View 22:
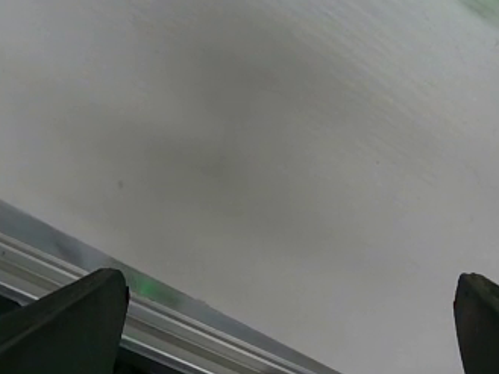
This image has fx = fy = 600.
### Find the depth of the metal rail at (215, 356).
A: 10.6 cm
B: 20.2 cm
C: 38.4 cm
C

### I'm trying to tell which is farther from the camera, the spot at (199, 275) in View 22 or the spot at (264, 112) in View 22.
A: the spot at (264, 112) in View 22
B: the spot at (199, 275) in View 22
B

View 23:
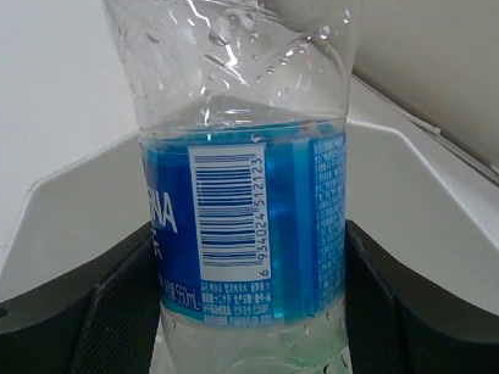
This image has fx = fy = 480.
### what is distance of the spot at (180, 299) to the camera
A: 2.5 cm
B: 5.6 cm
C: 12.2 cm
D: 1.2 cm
C

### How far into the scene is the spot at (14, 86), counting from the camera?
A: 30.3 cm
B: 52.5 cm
B

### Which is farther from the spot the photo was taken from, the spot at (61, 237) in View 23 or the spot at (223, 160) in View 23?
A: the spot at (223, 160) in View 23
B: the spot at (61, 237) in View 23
B

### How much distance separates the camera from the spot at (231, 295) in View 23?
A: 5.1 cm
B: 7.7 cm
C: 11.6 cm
C

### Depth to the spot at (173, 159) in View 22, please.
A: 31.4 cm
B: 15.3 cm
A

